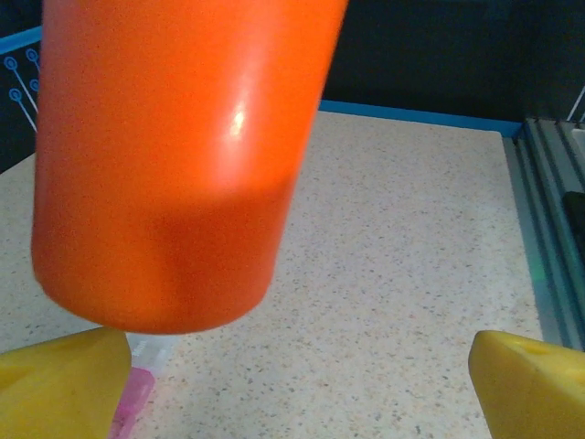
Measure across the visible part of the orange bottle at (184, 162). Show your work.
Real size ≈ 5.1 cm
Opposite edges: (37, 155), (298, 169)
Apparent size = √((298 - 37)² + (169 - 155)²) = 261 px
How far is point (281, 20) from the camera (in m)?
0.059
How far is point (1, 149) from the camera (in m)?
0.517
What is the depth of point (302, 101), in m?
0.070
